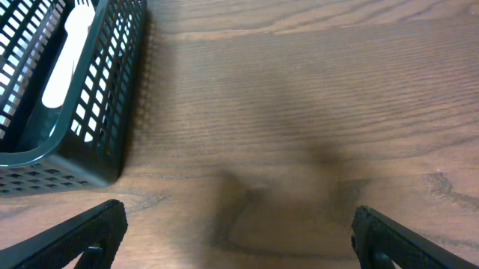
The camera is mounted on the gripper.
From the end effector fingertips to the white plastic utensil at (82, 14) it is 35.2 cm.
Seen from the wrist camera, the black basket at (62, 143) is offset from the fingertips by 10.0 cm left.
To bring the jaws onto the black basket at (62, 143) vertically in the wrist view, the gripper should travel 0.9 cm up.
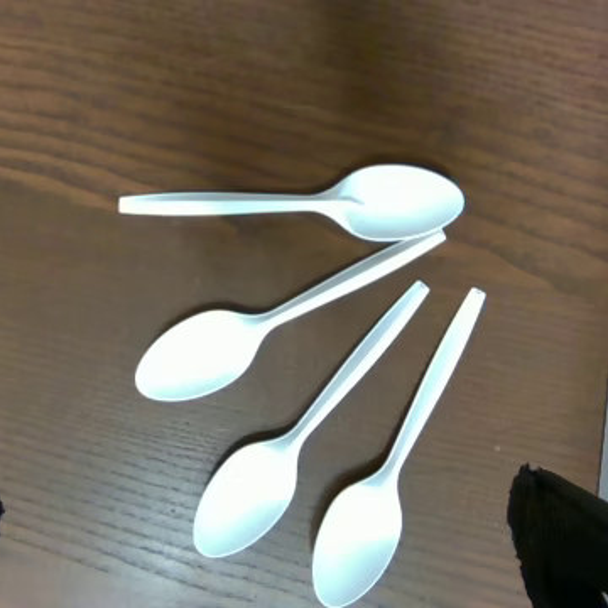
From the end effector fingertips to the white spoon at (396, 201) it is 20.8 cm.
